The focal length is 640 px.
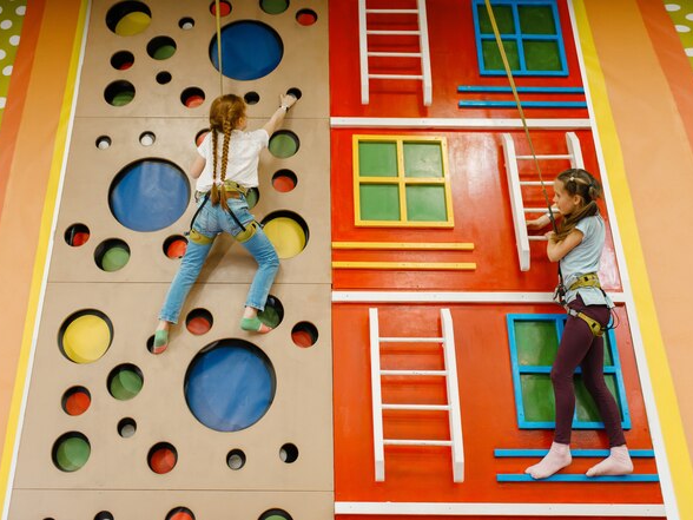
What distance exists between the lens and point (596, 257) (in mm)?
2688

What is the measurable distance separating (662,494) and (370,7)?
8.88 feet

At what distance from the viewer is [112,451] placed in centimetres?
259

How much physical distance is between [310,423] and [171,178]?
4.47 feet

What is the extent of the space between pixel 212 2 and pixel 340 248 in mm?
1610

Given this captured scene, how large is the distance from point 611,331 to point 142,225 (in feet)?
7.19

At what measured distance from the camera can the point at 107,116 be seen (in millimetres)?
3194

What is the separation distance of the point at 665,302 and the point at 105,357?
8.11 ft

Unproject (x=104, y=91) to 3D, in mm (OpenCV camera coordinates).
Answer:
(-1231, -856, 3253)

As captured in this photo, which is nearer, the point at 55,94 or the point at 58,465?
the point at 58,465

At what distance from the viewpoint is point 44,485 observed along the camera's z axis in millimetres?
2548

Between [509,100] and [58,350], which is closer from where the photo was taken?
[58,350]

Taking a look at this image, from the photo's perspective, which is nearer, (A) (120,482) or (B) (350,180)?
(A) (120,482)

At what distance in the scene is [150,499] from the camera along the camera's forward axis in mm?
2512

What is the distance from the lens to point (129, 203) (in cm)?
305

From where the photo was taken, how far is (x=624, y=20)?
352 cm

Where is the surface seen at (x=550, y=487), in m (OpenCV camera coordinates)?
(0.82, 0.91, 2.56)

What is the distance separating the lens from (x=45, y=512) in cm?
251

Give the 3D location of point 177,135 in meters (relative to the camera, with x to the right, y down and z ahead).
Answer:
(-0.83, -0.61, 3.14)

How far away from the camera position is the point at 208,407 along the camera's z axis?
2704mm

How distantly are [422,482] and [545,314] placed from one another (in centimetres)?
91
